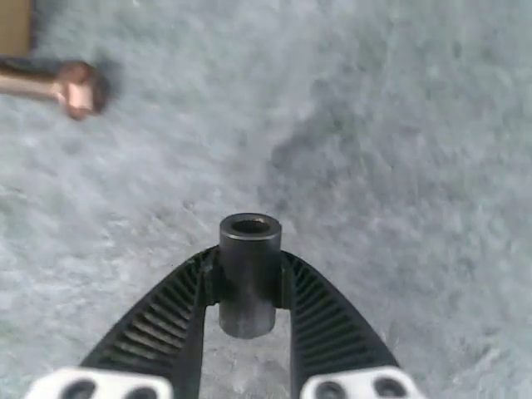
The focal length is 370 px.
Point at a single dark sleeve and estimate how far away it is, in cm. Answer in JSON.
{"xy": [249, 270], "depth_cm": 11.1}
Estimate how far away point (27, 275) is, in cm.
15.7
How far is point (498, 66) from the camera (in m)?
0.142
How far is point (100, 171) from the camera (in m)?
0.149
